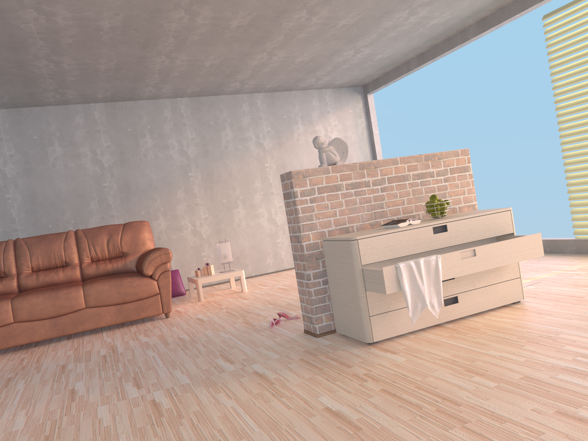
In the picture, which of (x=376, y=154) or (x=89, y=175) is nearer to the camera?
(x=89, y=175)

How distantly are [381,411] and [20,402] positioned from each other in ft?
6.72

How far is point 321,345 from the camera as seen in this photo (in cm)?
300

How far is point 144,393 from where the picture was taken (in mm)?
2620

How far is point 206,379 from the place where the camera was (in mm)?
2697

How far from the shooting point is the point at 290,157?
7130 millimetres

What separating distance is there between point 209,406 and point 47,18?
3050 mm

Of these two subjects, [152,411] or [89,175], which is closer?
[152,411]

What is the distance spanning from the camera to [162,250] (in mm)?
4724

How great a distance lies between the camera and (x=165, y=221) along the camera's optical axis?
6.45 meters

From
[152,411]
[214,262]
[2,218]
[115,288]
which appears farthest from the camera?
[214,262]

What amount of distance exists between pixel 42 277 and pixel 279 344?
2.88 m

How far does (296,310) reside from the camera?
4134 mm

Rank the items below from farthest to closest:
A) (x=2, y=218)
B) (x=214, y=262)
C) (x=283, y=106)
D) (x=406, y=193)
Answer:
(x=283, y=106) > (x=214, y=262) > (x=2, y=218) > (x=406, y=193)

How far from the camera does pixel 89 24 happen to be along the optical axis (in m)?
3.92

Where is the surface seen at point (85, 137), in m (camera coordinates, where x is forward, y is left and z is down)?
(6.14, 2.52, -1.00)

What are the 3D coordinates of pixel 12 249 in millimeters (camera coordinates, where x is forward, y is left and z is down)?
(4954, 2740, 282)

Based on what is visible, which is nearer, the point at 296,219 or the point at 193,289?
the point at 296,219

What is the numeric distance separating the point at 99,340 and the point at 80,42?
2481 mm

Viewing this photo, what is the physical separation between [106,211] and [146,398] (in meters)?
4.09

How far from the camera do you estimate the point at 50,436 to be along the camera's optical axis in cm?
224

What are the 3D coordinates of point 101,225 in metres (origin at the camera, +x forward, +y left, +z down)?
(6.16, 2.33, 0.06)

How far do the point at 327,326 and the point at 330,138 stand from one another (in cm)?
456
